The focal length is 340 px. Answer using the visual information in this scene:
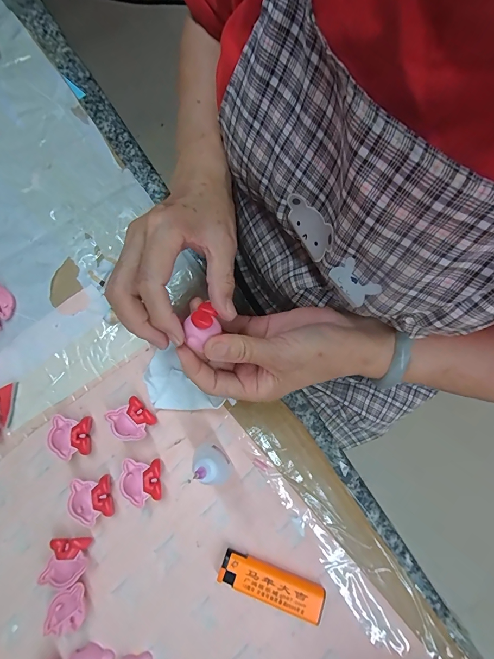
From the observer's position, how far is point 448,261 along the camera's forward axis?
18.1 cm

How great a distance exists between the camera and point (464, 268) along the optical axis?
0.604 ft

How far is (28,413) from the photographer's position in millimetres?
307

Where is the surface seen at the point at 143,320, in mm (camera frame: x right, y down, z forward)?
(-71, -6, 232)

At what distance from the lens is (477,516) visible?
119.4 cm

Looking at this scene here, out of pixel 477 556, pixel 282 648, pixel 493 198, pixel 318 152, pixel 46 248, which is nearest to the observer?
pixel 493 198

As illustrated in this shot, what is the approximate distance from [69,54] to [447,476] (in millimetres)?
1646

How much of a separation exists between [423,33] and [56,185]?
1.195 ft

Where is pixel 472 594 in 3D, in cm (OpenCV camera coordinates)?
(70.3, 82.8, 106.0)

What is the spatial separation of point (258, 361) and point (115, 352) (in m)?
0.151

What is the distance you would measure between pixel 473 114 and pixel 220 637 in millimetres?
369

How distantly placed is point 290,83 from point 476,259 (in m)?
0.149

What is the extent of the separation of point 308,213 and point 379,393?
0.246 m

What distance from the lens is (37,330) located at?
0.329 meters

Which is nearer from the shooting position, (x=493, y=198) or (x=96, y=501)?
(x=493, y=198)

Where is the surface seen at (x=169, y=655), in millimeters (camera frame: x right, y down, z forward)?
(-59, 247, 257)

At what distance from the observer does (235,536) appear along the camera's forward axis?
27.5cm

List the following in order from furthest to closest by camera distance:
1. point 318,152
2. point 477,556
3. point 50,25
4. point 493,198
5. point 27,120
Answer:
1. point 477,556
2. point 50,25
3. point 27,120
4. point 318,152
5. point 493,198

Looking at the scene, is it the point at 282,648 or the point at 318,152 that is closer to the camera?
the point at 318,152

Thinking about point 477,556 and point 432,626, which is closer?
point 432,626

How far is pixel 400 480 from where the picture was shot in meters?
1.404

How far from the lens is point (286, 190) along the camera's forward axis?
0.239 metres

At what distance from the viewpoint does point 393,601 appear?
0.261m
